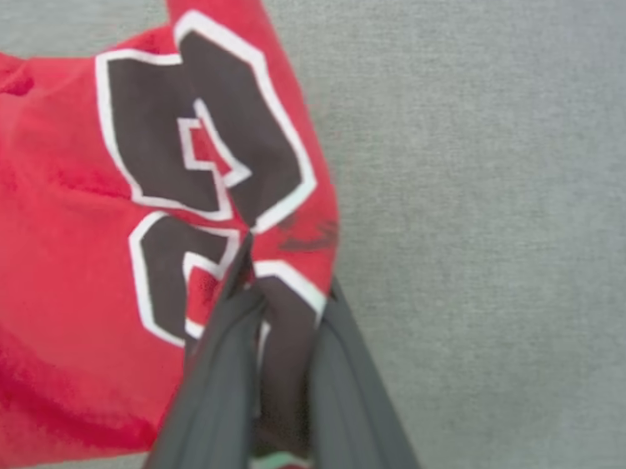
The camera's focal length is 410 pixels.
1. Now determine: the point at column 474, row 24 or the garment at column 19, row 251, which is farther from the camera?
The point at column 474, row 24
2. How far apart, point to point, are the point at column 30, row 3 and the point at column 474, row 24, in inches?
Approximately 8.9 inches
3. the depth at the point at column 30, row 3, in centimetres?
Approximately 18.7 centimetres
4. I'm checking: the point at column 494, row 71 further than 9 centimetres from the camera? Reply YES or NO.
YES
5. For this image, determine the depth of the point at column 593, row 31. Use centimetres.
Approximately 21.3 centimetres
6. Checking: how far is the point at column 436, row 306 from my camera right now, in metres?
Approximately 0.188 metres
